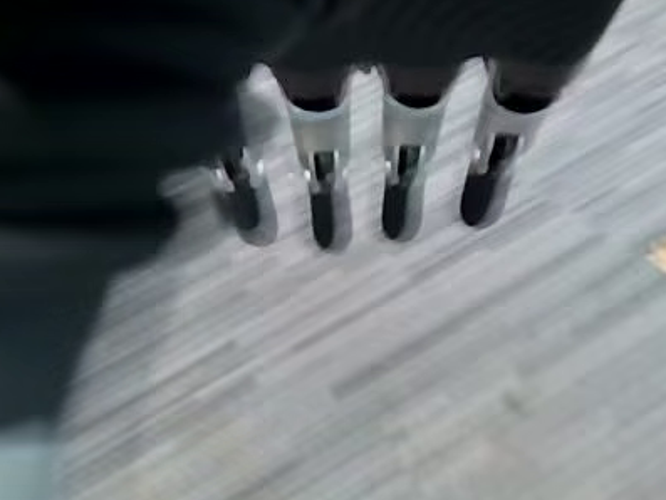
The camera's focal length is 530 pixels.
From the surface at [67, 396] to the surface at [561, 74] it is 108mm.
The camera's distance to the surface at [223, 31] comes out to 59mm.
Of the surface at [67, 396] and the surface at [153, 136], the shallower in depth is the surface at [153, 136].
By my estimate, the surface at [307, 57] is 91mm from the camera.
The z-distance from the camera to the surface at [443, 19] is 81mm.
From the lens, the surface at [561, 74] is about 95mm away.
